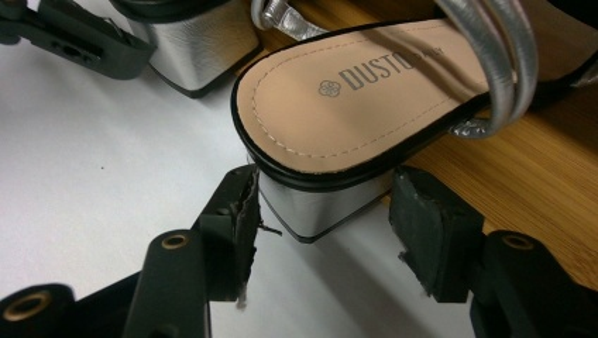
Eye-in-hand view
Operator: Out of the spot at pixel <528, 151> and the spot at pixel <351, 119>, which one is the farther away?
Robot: The spot at pixel <528, 151>.
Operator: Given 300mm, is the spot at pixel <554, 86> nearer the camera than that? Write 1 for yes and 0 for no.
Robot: 1
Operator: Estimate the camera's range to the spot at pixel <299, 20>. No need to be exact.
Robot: 169mm.
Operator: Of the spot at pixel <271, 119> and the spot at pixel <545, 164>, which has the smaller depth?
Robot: The spot at pixel <271, 119>.
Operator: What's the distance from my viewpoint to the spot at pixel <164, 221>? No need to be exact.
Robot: 145mm.
